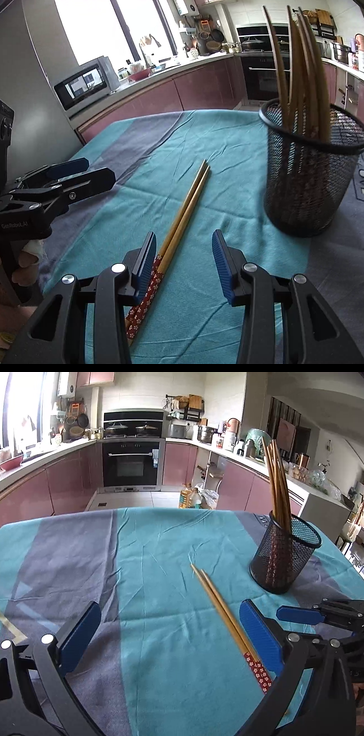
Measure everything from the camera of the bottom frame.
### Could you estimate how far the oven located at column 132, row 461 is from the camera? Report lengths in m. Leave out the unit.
1.939

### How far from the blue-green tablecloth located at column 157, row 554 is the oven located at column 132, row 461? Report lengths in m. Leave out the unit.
2.154

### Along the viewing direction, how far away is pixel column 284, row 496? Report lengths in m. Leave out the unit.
0.206

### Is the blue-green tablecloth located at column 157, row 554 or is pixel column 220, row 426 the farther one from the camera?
pixel column 220, row 426

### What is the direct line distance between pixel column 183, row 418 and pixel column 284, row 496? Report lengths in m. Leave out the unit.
2.693

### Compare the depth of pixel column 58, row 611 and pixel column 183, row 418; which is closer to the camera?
pixel column 58, row 611

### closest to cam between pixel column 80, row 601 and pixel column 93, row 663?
pixel column 93, row 663

